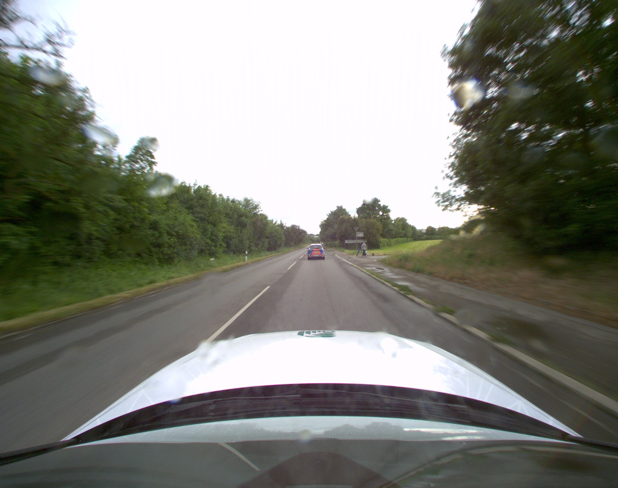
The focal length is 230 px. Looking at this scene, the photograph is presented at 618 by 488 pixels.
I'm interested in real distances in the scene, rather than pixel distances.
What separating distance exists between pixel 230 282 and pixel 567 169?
441 inches

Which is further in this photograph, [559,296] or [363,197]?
[363,197]

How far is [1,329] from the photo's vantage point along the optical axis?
4.52 meters

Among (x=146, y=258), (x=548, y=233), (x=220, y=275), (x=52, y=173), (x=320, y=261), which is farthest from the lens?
(x=320, y=261)

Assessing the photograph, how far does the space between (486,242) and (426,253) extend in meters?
2.60

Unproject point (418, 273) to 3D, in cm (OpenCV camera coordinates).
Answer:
(464, 135, 1016)

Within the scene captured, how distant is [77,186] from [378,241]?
49573 millimetres

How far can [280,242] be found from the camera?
49.7m

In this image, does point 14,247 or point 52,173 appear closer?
point 14,247

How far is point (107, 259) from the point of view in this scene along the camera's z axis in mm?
12157

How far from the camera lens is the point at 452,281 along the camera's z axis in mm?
8034

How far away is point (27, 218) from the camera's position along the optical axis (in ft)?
27.4

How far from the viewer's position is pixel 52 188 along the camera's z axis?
7679 millimetres

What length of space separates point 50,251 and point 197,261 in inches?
370

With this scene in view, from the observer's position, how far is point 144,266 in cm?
1368

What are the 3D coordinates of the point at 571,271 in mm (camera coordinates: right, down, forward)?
(6099, 660, 5464)

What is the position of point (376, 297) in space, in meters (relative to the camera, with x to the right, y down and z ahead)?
(1.74, 1.51, 6.40)

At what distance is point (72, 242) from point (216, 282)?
251 inches

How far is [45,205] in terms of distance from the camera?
27.9 ft

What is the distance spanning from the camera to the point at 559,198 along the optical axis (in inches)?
217

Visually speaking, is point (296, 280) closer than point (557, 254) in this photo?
No

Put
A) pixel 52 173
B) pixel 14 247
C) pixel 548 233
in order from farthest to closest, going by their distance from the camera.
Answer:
pixel 52 173 → pixel 14 247 → pixel 548 233

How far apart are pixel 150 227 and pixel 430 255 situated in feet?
57.6
